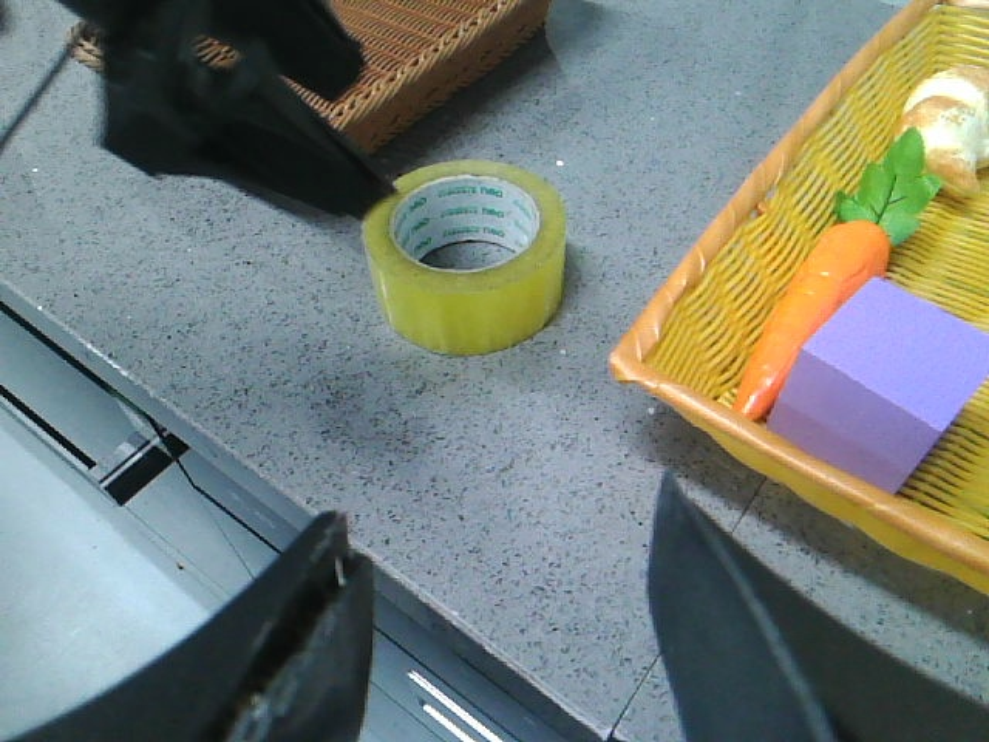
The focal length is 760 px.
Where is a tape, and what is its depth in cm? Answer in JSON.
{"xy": [482, 309], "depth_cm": 38.8}
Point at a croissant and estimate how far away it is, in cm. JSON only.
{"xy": [946, 107], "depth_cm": 43.8}
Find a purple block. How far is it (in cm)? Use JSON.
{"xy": [884, 377], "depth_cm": 30.3}
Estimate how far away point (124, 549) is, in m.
1.30
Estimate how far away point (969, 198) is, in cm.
45.7
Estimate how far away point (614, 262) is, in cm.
45.7
